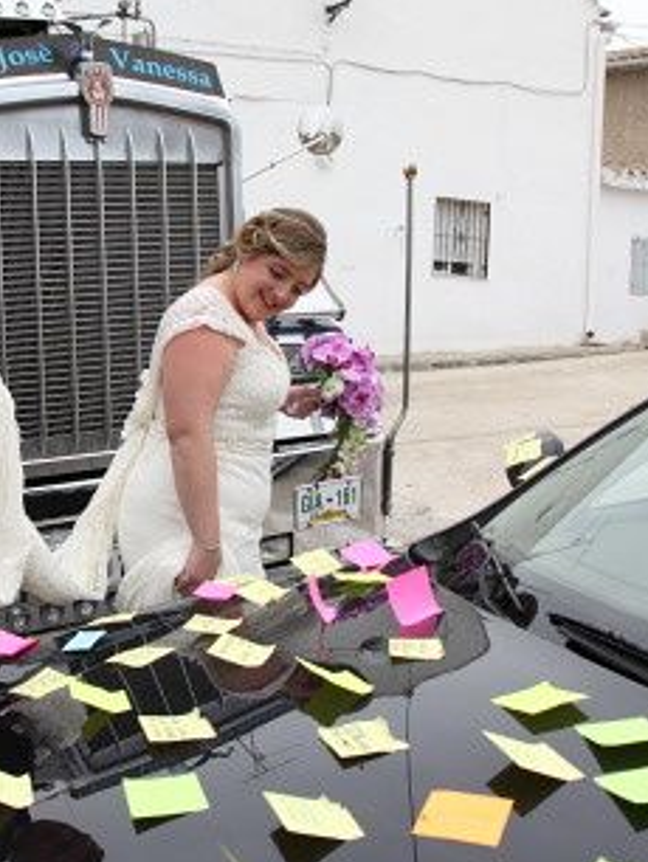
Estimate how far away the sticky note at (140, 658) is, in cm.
208.8
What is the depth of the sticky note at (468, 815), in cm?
146.1
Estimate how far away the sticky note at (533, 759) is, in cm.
158.3
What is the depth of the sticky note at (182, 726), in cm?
177.0
